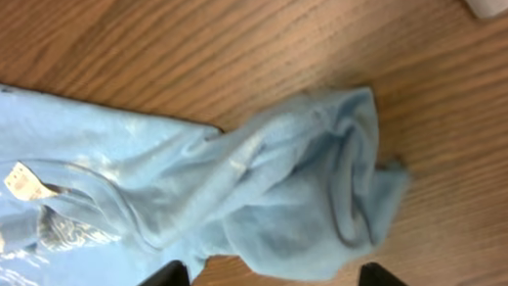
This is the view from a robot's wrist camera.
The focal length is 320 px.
To reach the small white label, does the blue cloth at pixel (270, 192) need to go left or right, judging by the image?
Left.
Along the gripper's pointing axis, does a displacement of 50 mm leave the fingertips short of the plane level with the blue cloth at pixel (270, 192)? Return a boolean.
True
